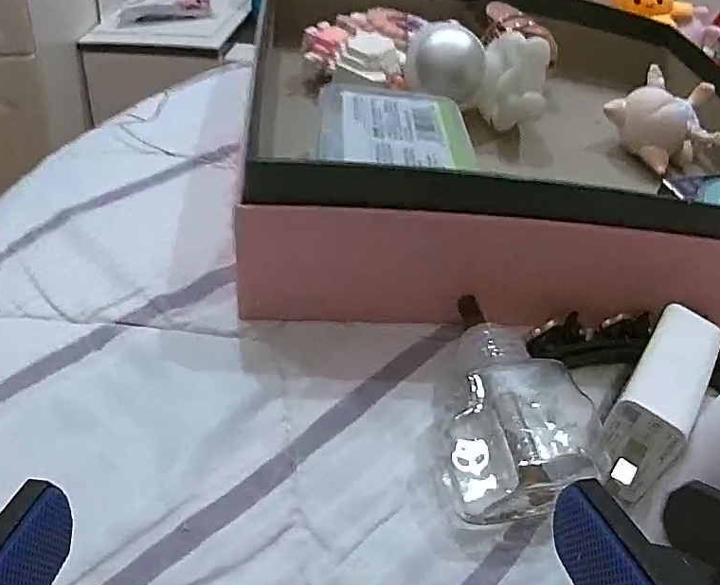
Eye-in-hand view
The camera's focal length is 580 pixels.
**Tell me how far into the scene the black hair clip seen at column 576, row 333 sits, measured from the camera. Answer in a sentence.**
The black hair clip seen at column 576, row 333 lies at roughly 7.5 inches from the camera.

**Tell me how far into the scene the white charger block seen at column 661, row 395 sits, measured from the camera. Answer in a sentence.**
The white charger block seen at column 661, row 395 lies at roughly 5.7 inches from the camera.

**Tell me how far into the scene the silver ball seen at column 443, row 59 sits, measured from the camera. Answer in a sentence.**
The silver ball seen at column 443, row 59 lies at roughly 10.4 inches from the camera.

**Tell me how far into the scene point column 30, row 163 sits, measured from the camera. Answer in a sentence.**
Point column 30, row 163 lies at roughly 40.1 inches from the camera.

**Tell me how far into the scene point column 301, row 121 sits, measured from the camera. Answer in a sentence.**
Point column 301, row 121 lies at roughly 10.6 inches from the camera.

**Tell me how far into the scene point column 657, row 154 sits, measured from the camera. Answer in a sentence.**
Point column 657, row 154 lies at roughly 10.9 inches from the camera.

